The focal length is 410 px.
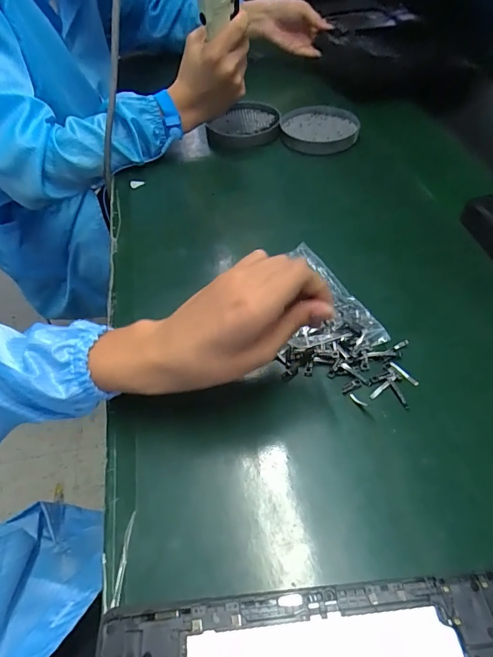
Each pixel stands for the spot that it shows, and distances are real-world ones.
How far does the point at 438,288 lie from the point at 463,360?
87mm

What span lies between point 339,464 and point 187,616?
137 millimetres

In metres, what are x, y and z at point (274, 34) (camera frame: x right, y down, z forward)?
(0.052, -0.549, 0.771)

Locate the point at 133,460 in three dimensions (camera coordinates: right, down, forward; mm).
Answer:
(-83, 96, 302)

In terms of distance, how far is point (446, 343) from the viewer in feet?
1.212

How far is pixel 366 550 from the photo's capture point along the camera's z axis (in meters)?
0.258

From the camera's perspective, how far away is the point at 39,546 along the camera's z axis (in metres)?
0.389

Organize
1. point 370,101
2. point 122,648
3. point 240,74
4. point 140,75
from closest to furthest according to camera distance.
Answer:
point 122,648 → point 240,74 → point 370,101 → point 140,75

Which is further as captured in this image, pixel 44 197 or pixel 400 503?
pixel 44 197

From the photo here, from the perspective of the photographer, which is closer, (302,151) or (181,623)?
(181,623)

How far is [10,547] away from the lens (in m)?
0.329

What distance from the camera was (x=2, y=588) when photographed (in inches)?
11.97

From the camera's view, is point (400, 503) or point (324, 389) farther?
point (324, 389)

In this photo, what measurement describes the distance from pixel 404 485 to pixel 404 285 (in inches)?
8.19

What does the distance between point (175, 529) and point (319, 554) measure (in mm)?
94

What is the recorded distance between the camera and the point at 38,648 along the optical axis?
0.965 ft

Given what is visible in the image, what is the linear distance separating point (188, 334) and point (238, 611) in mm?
159

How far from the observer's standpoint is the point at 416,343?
36.7 cm

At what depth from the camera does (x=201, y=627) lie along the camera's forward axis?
0.215 m

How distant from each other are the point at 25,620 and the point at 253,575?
0.203m

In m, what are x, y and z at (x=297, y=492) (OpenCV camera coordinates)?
(0.035, 0.113, 0.283)

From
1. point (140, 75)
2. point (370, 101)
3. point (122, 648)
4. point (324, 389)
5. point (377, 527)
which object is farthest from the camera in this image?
point (140, 75)

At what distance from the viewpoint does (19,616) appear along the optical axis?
0.324m
